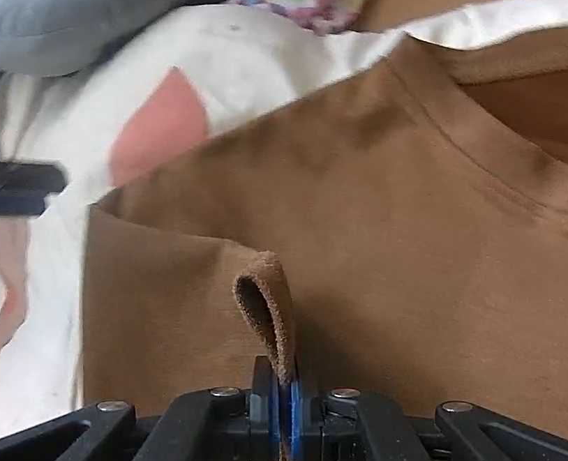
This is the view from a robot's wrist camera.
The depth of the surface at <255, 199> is 253 mm.
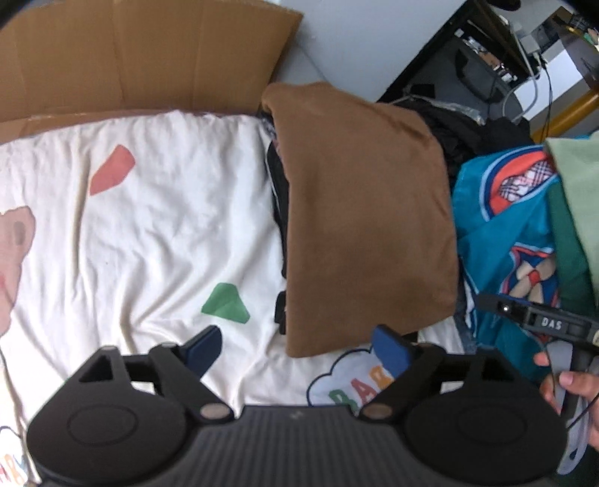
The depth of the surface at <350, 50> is 319 mm.
